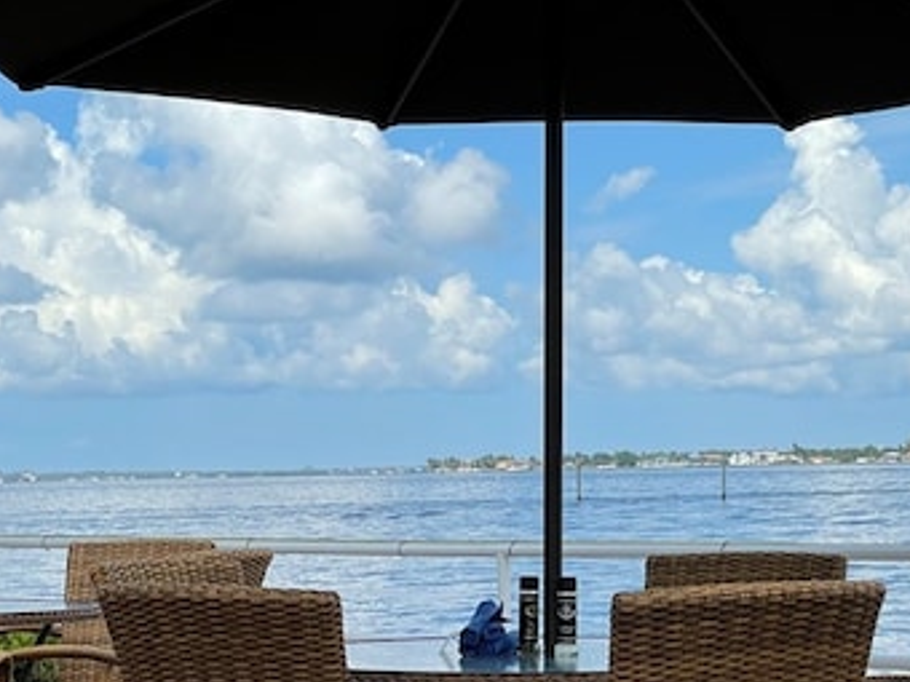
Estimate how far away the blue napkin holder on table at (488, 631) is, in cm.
404.7
